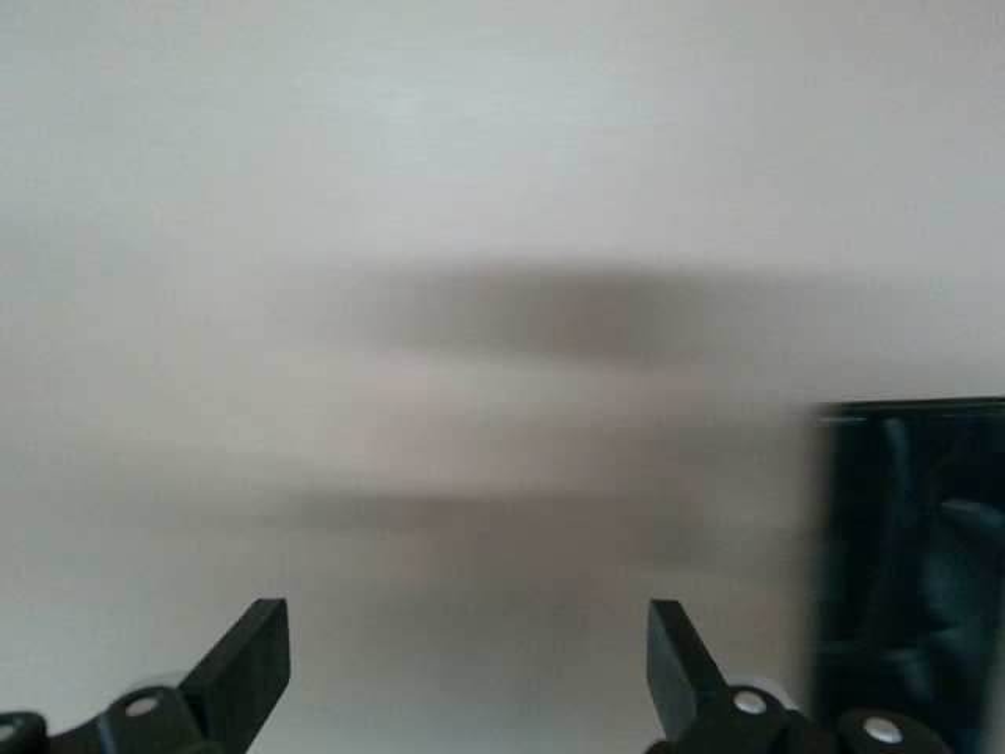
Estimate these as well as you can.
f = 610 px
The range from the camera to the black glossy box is 214 mm.
